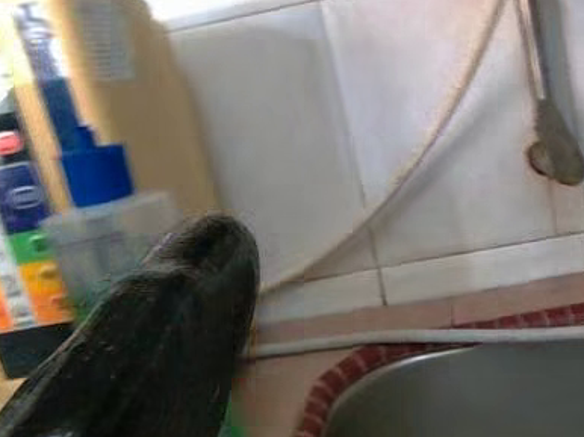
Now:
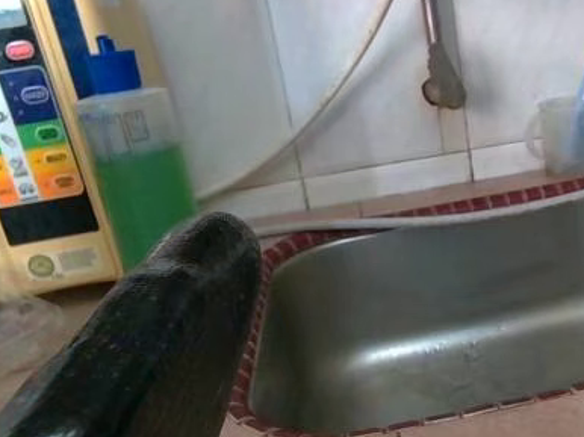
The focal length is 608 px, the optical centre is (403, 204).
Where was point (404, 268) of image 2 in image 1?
[506, 394]
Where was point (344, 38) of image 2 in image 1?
[426, 96]
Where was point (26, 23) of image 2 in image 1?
[12, 109]
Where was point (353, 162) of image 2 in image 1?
[440, 247]
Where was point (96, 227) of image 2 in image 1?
hidden
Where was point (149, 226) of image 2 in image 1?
hidden
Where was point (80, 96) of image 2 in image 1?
[79, 197]
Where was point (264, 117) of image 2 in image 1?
[330, 195]
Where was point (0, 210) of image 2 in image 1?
out of view
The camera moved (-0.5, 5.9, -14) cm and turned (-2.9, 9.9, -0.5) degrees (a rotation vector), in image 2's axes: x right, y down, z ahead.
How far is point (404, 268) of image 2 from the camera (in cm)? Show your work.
In image 1: (506, 394)
Lens distortion: small
Without the rotation = (506, 394) rotated by (2.9, -9.9, 0.5) degrees = (398, 359)
Shift in y = 359 - 268 = 91 px
Pixels from centre = 359 - 204 = 155 px
Depth = (focal length · move down - pixels from centre · move ahead) / shift = (608 · 5.9 - 155 · (-14)) / 91 = (3587.2 - (-2170)) / 91 = 5757.2 / 91 = 63.3 cm
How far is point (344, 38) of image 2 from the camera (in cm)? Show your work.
In image 1: (426, 96)
Lens distortion: small
Without the rotation = (426, 96) rotated by (2.9, -9.9, 0.5) degrees = (321, 63)
Shift in y = 63 - 38 = 25 px
Pixels from centre = 63 - 204 = -141 px
Depth = (focal length · move down - pixels from centre · move ahead) / shift = (608 · 5.9 - (-141) · (-14)) / 25 = (3587.2 - 1974) / 25 = 1613.2 / 25 = 64.5 cm
